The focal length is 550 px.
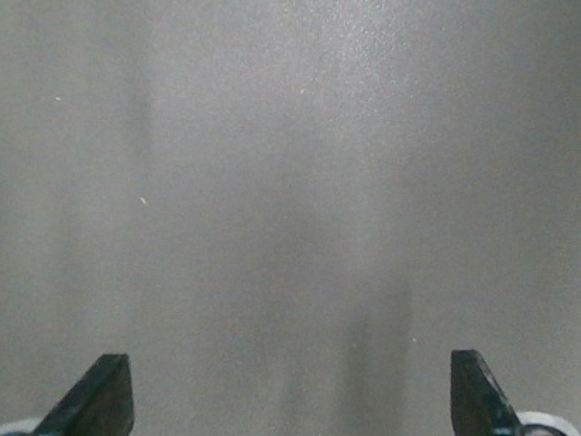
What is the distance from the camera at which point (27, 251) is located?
238 millimetres

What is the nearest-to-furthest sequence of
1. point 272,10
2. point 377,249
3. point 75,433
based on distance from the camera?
point 75,433 → point 272,10 → point 377,249

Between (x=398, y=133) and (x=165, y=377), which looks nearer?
(x=398, y=133)

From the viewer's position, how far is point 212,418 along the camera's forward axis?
25.5 cm

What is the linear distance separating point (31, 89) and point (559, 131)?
221 millimetres

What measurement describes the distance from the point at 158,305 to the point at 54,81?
0.103 meters

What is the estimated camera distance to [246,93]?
8.80 inches

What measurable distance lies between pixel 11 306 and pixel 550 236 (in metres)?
0.236

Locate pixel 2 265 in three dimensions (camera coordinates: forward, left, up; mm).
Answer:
(240, 121, -20)

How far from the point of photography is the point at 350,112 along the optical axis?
225 millimetres

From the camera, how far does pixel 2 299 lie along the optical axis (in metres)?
0.243

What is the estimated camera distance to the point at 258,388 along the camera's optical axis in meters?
0.252

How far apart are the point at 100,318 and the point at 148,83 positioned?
0.103 metres

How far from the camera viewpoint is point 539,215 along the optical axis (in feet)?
0.769

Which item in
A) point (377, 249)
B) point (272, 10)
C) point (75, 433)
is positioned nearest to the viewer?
point (75, 433)

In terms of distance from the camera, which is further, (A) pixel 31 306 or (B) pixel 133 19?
(A) pixel 31 306

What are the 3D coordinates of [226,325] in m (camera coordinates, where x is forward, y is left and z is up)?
(0.245, 0.028, -0.047)

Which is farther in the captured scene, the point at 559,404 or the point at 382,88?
the point at 559,404

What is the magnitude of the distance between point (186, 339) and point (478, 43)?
17.8cm

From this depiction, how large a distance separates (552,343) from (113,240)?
20.1 cm

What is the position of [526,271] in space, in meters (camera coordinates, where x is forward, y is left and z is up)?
(0.240, -0.106, -0.024)

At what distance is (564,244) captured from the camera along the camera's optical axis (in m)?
0.237

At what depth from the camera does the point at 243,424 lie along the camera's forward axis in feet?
0.838
